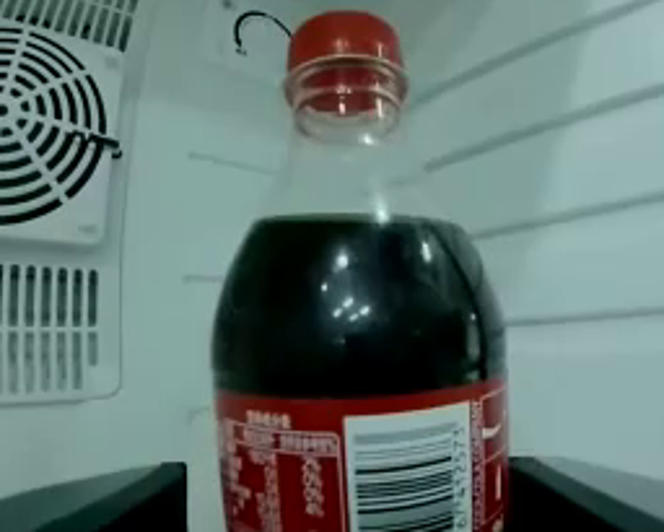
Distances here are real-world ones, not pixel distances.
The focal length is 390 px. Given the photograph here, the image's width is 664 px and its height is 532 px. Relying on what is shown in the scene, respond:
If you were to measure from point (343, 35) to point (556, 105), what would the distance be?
0.115m

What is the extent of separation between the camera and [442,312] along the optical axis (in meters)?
0.060

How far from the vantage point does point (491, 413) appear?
0.061 meters

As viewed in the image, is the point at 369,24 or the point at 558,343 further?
the point at 558,343

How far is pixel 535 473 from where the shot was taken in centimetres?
6.6

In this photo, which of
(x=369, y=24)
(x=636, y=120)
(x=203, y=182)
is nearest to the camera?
(x=369, y=24)

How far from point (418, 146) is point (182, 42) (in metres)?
0.137

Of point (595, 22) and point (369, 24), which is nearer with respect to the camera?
point (369, 24)

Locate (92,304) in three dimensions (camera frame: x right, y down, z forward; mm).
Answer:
(-98, 15, 148)

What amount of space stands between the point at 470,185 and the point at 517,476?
0.460 ft

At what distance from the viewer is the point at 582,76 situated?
13.7 cm

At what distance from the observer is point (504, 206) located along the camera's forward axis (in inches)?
6.49

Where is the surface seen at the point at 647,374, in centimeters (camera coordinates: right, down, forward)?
(11.6, 4.0, 11.5)

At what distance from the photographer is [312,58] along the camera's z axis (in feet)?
0.272

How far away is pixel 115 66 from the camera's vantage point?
158 mm

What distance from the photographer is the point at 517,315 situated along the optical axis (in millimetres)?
158

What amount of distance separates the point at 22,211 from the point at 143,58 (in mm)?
94
